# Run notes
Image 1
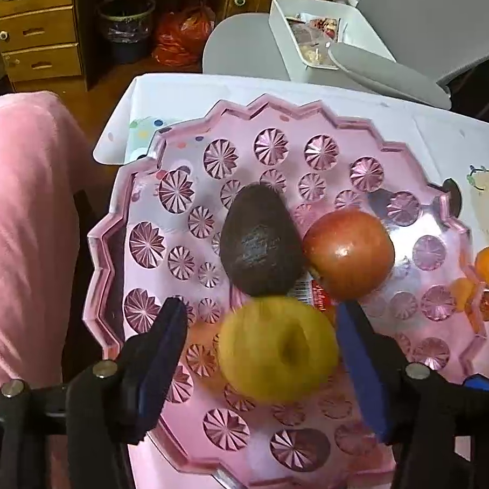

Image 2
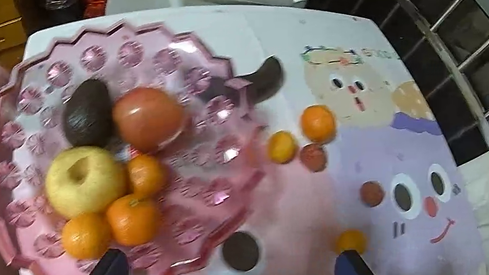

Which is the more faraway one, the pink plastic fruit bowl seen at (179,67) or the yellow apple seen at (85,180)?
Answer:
The pink plastic fruit bowl.
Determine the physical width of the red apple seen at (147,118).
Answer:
2.4in.
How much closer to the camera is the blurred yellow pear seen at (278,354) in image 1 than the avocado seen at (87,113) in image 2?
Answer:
2.8in.
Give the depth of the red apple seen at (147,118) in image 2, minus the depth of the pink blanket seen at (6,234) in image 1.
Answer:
-4.1in.
